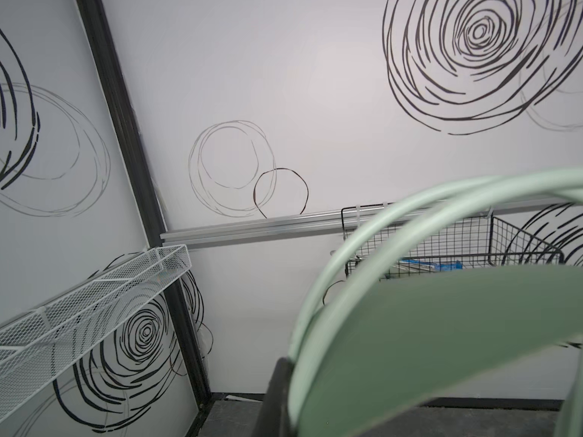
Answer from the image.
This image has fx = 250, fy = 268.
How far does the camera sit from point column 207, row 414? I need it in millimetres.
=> 618
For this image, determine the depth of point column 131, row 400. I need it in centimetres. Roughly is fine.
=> 50
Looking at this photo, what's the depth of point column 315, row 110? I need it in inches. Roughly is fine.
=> 19
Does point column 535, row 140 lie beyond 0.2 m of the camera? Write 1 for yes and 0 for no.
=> 1
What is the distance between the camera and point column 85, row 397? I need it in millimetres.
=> 422
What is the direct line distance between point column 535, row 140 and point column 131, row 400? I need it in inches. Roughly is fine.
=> 34
